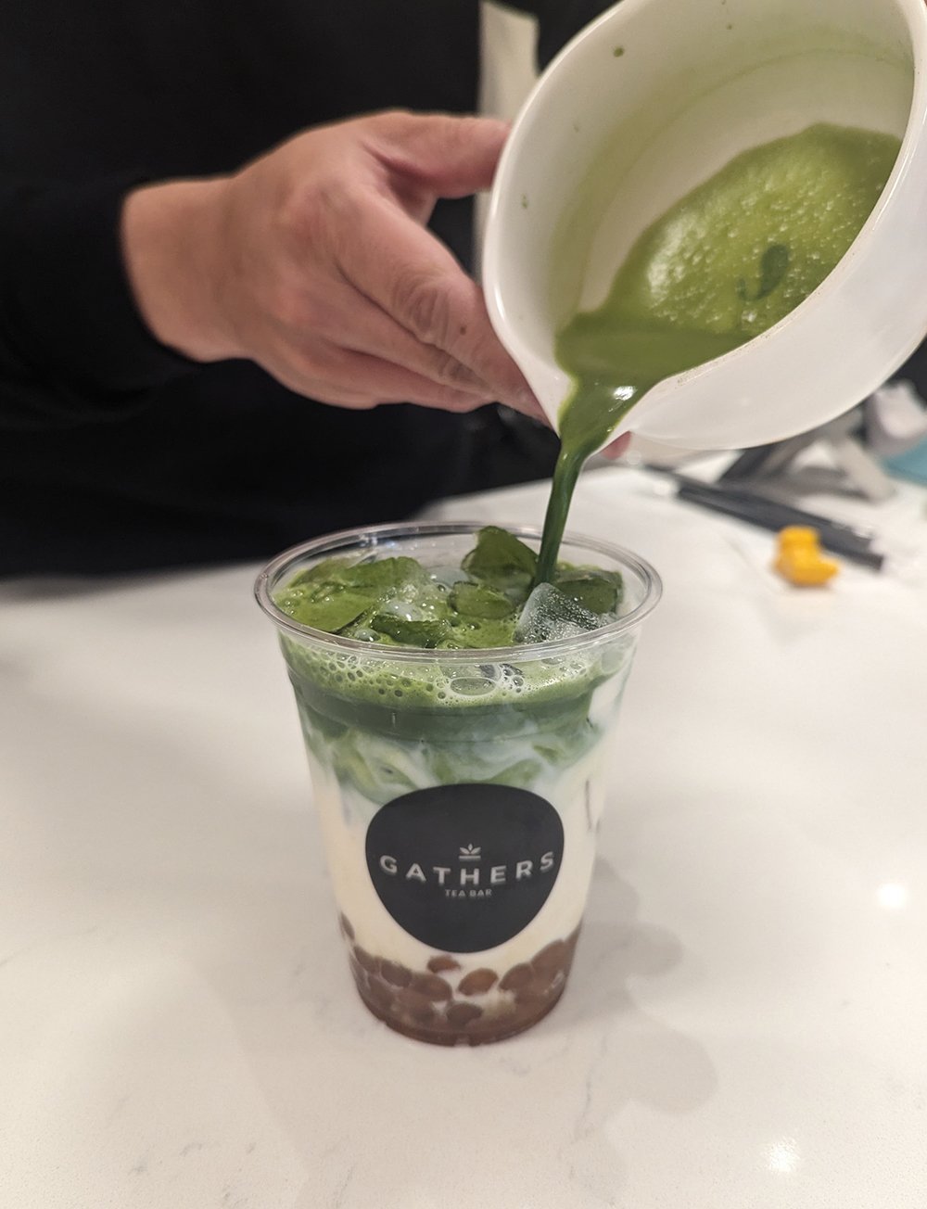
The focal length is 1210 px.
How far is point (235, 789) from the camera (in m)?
0.40
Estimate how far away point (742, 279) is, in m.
0.33
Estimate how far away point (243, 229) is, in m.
0.38
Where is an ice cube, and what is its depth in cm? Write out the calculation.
Position in the image: (552, 617)
Endpoints: (518, 617), (600, 617)
Size in the image = 600 - 518 = 82 px
True size: about 1.9 cm
Depth = focal length * true size / size in the image = 1210 * 1.9 / 82 = 28.0 cm
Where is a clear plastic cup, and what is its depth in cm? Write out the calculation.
Position in the image: (458, 792)
Endpoints: (450, 524), (465, 1042)
Size in the image = sqrt((465 - 450)^2 + (1042 - 524)^2) = 518 px
True size: about 12.4 cm
Depth = focal length * true size / size in the image = 1210 * 12.4 / 518 = 29.0 cm
